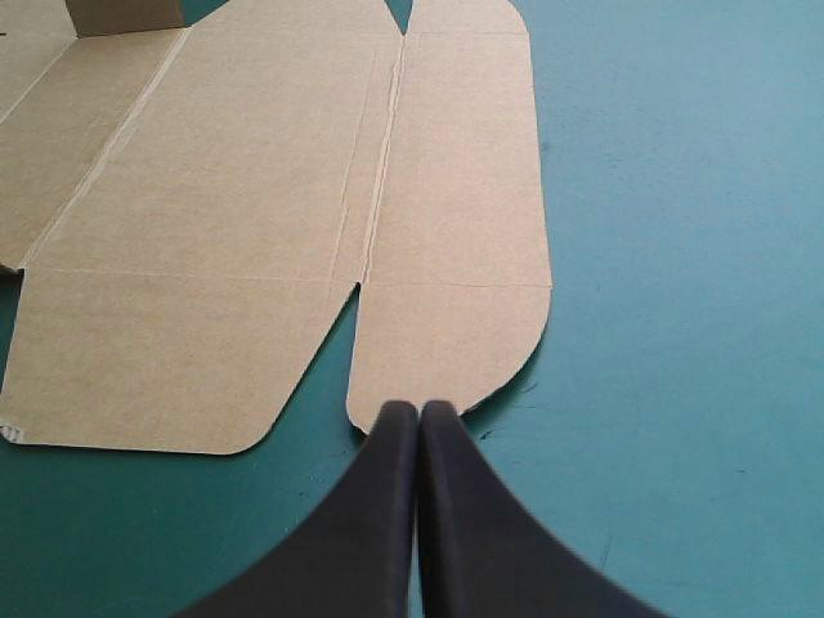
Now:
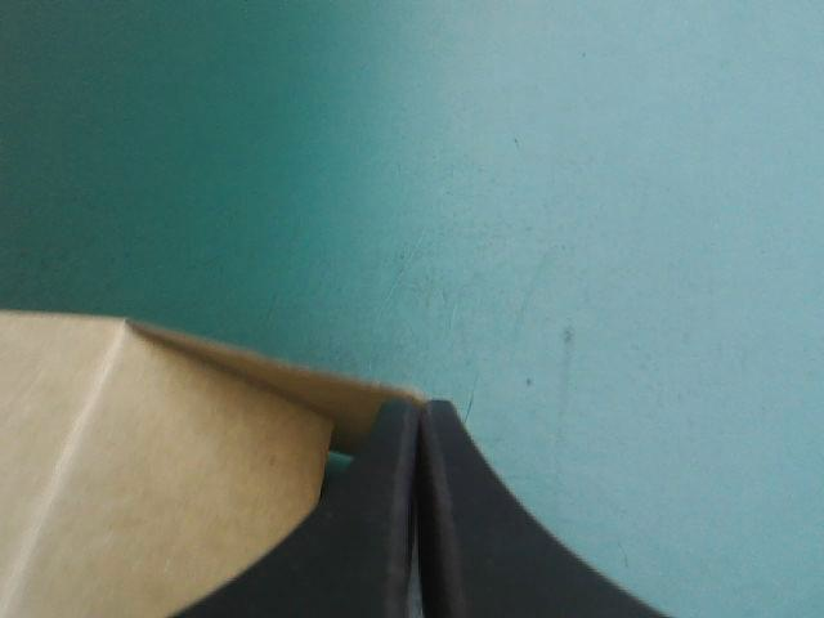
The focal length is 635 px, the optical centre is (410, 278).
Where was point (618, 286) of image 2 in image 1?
[589, 118]
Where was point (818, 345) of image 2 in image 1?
[774, 157]
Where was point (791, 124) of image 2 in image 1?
[736, 39]
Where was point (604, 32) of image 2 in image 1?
out of view
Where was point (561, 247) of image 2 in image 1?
[538, 96]
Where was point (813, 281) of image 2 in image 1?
[764, 120]
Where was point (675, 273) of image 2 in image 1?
[640, 112]
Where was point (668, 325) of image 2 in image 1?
[635, 141]
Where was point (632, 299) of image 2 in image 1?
[602, 126]
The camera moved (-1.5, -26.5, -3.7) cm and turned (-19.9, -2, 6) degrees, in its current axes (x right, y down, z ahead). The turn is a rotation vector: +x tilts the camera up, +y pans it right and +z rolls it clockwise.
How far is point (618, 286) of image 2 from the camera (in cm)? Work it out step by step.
Match in image 1: (589, 118)
Lens distortion: small
Corrected for the turn = (589, 118) rotated by (19.9, 2, -6) degrees = (613, -179)
Parallax in y = -179 - 286 = -465 px
Pixels from centre = -179 - 278 = -457 px
Depth = (focal length * move down - pixels from centre * move ahead) / parallax = (635 * (-26.5) - (-457) * (-3.7)) / (-465) = (-16827.5 - 1690.9) / (-465) = -18518.4 / (-465) = 39.8 cm
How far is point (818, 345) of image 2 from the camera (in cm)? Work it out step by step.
Match in image 1: (774, 157)
Lens distortion: small
Corrected for the turn = (774, 157) rotated by (19.9, 2, -6) degrees = (835, -154)
Parallax in y = -154 - 345 = -499 px
Pixels from centre = -154 - 278 = -432 px
Depth = (focal length * move down - pixels from centre * move ahead) / parallax = (635 * (-26.5) - (-432) * (-3.7)) / (-499) = (-16827.5 - 1598.4) / (-499) = -18425.9 / (-499) = 36.9 cm
